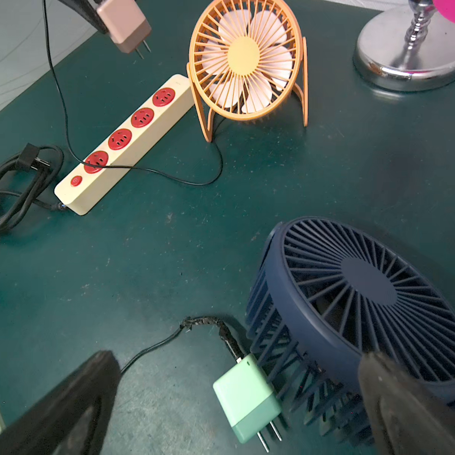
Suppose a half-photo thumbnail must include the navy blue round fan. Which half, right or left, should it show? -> right
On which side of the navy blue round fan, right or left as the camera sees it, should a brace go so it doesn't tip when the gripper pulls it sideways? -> left
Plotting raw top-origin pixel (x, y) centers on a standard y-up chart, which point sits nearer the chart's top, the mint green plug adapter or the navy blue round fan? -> the mint green plug adapter
